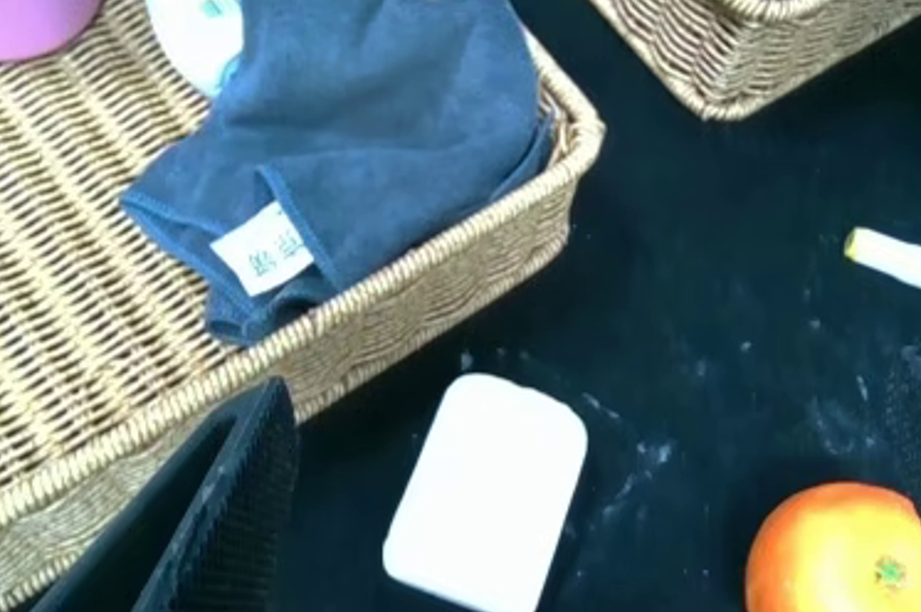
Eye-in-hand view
What's the white soap bar near 482,509's width in centimetres? Just the number.
Answer: 5.9
How far does the white soap bar near 482,509 sit from the orange near 850,603 in centimetres? Just the number.
Answer: 13.1
How long does the white soap bar near 482,509 measure from end to end in centimetres? Just the number.
Answer: 8.5
